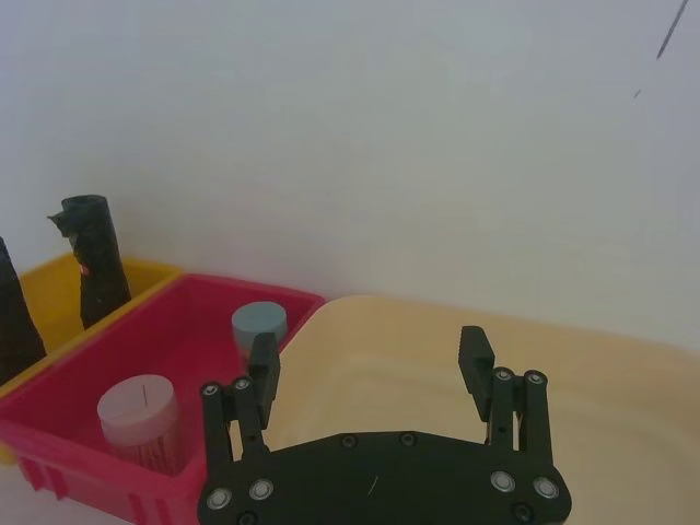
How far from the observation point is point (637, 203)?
0.328 m

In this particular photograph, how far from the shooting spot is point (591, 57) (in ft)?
0.985

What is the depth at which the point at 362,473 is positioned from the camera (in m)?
0.106

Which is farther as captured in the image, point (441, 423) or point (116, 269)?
point (116, 269)

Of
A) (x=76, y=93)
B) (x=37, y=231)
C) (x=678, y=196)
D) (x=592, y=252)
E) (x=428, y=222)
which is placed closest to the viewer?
(x=678, y=196)

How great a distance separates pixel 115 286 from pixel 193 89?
0.751 ft

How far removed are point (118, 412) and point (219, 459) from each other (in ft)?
0.691

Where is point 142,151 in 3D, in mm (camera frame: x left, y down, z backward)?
(232, -123, -473)

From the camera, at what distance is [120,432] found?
284mm

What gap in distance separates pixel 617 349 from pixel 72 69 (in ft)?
1.992

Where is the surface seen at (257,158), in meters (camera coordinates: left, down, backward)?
(0.095, -0.105, -0.433)

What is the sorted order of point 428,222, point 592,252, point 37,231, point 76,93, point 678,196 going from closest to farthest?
point 678,196, point 592,252, point 428,222, point 76,93, point 37,231

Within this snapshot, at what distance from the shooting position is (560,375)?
0.398 m

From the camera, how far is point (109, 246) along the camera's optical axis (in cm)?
45.8

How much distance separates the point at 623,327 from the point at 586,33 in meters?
0.243

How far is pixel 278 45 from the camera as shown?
1.237 feet

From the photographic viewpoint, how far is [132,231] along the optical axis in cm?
52.8

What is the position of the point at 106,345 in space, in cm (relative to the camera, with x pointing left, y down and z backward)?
(22.6, 7.6, -39.2)

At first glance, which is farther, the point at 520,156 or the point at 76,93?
the point at 76,93

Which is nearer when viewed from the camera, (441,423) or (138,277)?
(441,423)

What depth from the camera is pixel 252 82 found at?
40.0 centimetres

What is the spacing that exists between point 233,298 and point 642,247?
1.285 ft

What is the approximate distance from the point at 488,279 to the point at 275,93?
26.4 centimetres
